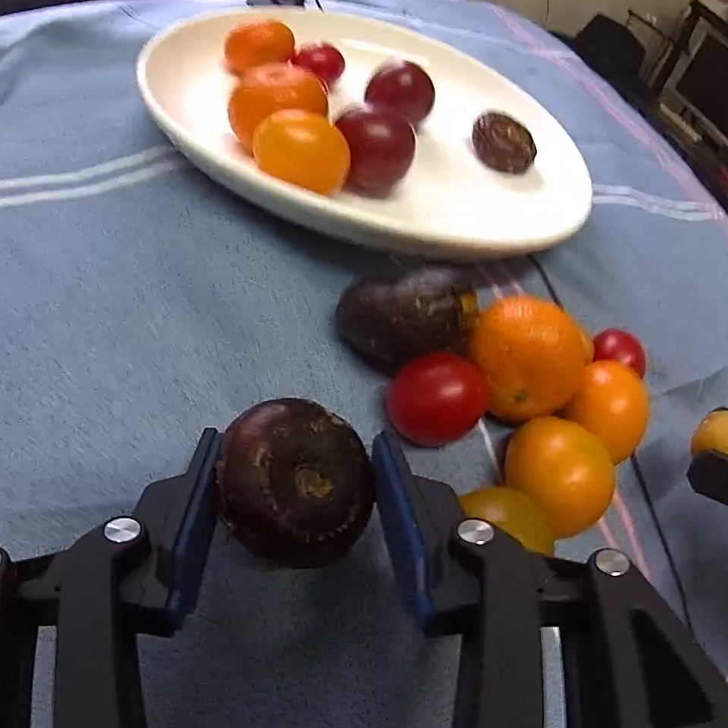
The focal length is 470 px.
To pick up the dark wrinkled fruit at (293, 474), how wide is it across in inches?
1.4 in
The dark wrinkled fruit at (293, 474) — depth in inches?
3.9 in
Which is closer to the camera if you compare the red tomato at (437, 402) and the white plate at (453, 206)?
The red tomato
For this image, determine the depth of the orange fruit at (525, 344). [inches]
5.3 in
